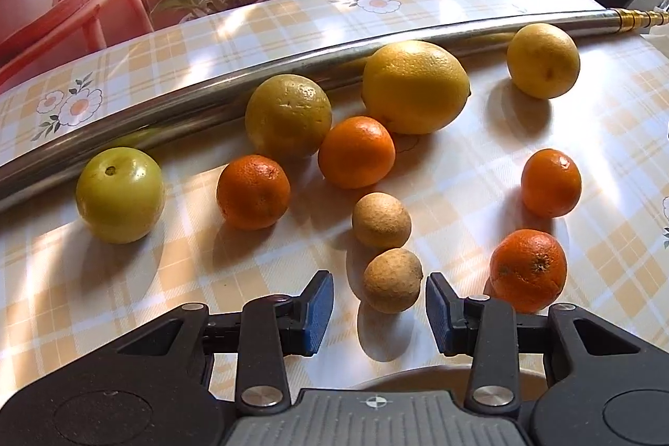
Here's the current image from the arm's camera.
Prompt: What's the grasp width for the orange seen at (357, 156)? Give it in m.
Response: About 0.038 meters

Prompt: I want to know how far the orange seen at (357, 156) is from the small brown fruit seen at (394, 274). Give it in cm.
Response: About 6.0 centimeters

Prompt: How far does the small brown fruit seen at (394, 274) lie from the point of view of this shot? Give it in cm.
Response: About 16.0 centimeters

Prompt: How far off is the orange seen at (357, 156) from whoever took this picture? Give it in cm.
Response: About 18.8 centimeters

